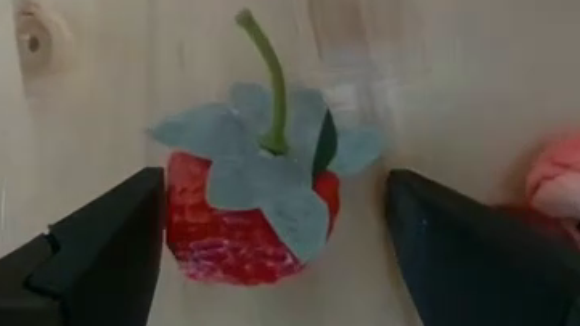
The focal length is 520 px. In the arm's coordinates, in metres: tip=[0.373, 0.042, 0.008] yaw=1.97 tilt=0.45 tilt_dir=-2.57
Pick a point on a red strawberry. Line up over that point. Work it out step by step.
Red strawberry: pixel (251, 214)
Where the gripper would land: (279, 192)
Offset right in the picture ≈ -0.005 m
Offset up in the picture ≈ -0.001 m
Picture right, in the arm's axes = (cos(yaw), sin(yaw)) = (cos(1.97), sin(1.97)) = (-0.389, 0.921)
Picture up, in the arm's axes = (-sin(yaw), cos(yaw)) = (-0.921, -0.389)
Move = offset right * picture right + offset up * picture up = -0.005 * (-0.389, 0.921) + (-0.001) * (-0.921, -0.389) = (0.003, -0.004) m
Goal = tip + move = (0.373, 0.042) + (0.003, -0.004) = (0.376, 0.038) m
Length of the move = sqrt(0.003^2 + (-0.004)^2) = 0.005 m
Lined up to begin with (within 0.02 m)? 0.005 < 0.02, so yes
